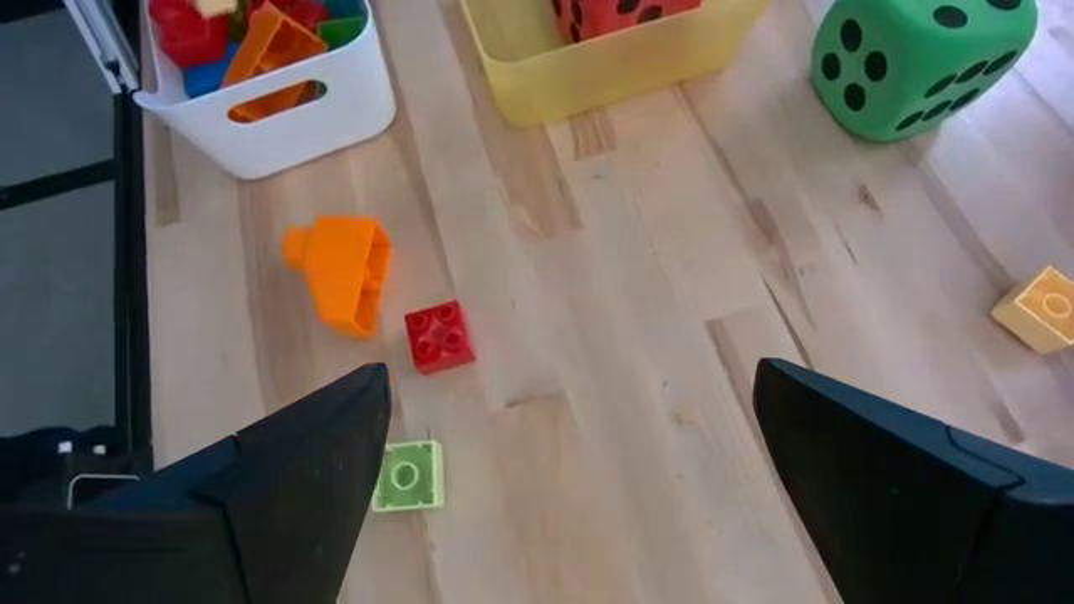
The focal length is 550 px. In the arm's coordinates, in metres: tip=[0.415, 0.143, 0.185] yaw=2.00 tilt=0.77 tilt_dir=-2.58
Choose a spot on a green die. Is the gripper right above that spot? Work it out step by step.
Green die: pixel (912, 57)
Where the gripper would land: (602, 476)
Offset right in the picture ≈ 0.174 m
Offset up in the picture ≈ 0.203 m
Picture right, in the arm's axes = (cos(yaw), sin(yaw)) = (cos(2.00), sin(2.00)) = (-0.416, 0.909)
Picture up, in the arm's axes = (-sin(yaw), cos(yaw)) = (-0.909, -0.416)
Move = offset right × picture right + offset up × picture up = 0.174 × (-0.416, 0.909) + 0.203 × (-0.909, -0.416) = (-0.257, 0.074) m
Target = tip + move = (0.415, 0.143) + (-0.257, 0.074) = (0.158, 0.217) m
Distance to move = √((-0.257)² + 0.074²) = 0.267 m
Lined up (within 0.02 m)? 0.267 ≥ 0.02, so no
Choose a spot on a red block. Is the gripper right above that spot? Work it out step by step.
Red block: pixel (442, 351)
Where the gripper would land: (602, 476)
Offset right in the picture ≈ -0.082 m
Offset up in the picture ≈ 0.063 m
Picture right, in the arm's axes = (cos(yaw), sin(yaw)) = (cos(2.00), sin(2.00)) = (-0.416, 0.909)
Picture up, in the arm's axes = (-sin(yaw), cos(yaw)) = (-0.909, -0.416)
Move = offset right × picture right + offset up × picture up = -0.082 × (-0.416, 0.909) + 0.063 × (-0.909, -0.416) = (-0.023, -0.101) m
Target = tip + move = (0.415, 0.143) + (-0.023, -0.101) = (0.392, 0.042) m
Distance to move = √((-0.023)² + (-0.101)²) = 0.104 m
Lined up (within 0.02 m)? 0.104 ≥ 0.02, so no
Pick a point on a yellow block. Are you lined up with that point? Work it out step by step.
Yellow block: pixel (1034, 311)
Where the gripper would land: (602, 476)
Offset right in the picture ≈ 0.226 m
Offset up in the picture ≈ 0.077 m
Picture right, in the arm's axes = (cos(yaw), sin(yaw)) = (cos(2.00), sin(2.00)) = (-0.416, 0.909)
Picture up, in the arm's axes = (-sin(yaw), cos(yaw)) = (-0.909, -0.416)
Move = offset right × picture right + offset up × picture up = 0.226 × (-0.416, 0.909) + 0.077 × (-0.909, -0.416) = (-0.164, 0.173) m
Target = tip + move = (0.415, 0.143) + (-0.164, 0.173) = (0.251, 0.316) m
Distance to move = √((-0.164)² + 0.173²) = 0.238 m
Lined up (within 0.02 m)? 0.238 ≥ 0.02, so no
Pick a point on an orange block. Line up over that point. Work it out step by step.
Orange block: pixel (338, 250)
Where the gripper would land: (602, 476)
Offset right in the picture ≈ -0.141 m
Offset up in the picture ≈ 0.118 m
Picture right, in the arm's axes = (cos(yaw), sin(yaw)) = (cos(2.00), sin(2.00)) = (-0.416, 0.909)
Picture up, in the arm's axes = (-sin(yaw), cos(yaw)) = (-0.909, -0.416)
Move = offset right × picture right + offset up × picture up = -0.141 × (-0.416, 0.909) + 0.118 × (-0.909, -0.416) = (-0.049, -0.177) m
Target = tip + move = (0.415, 0.143) + (-0.049, -0.177) = (0.366, -0.034) m
Distance to move = √((-0.049)² + (-0.177)²) = 0.184 m
Lined up already (within 0.02 m)? 0.184 ≥ 0.02, so no
